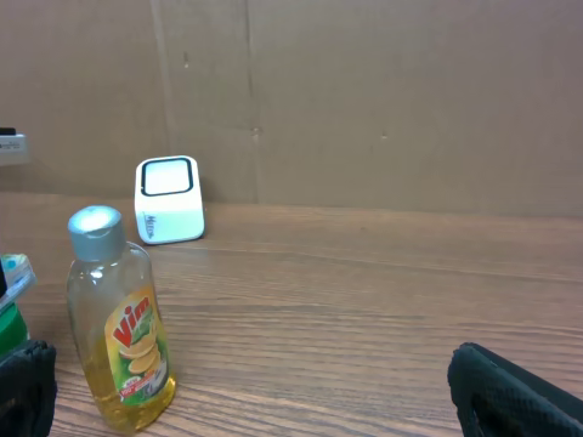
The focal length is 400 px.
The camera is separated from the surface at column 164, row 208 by 51.2 centimeters.
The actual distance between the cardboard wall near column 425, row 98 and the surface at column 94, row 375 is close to 50.6 centimeters.
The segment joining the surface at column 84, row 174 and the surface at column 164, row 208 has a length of 29.3 centimeters.
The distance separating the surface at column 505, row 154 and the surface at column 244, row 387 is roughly 47.0 centimeters.
